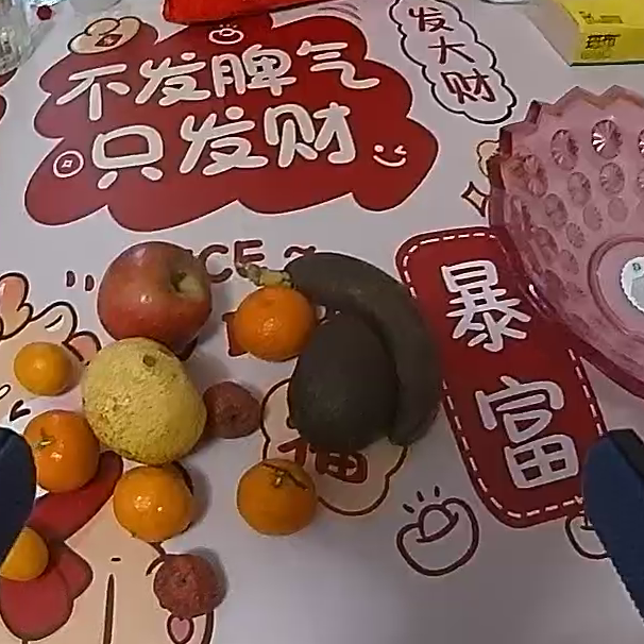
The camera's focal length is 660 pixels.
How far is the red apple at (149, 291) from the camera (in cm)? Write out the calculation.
Actual size ≈ 6.3 cm
Endpoints: (100, 282), (210, 303)
Size in pixels = √((210 - 100)² + (303 - 282)²) = 112 px
Depth = focal length × actual size / size in pixels = 660 × 6.3 / 112 = 37.1 cm
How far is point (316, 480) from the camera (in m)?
0.332
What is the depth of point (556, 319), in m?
0.319
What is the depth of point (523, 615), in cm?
28.0
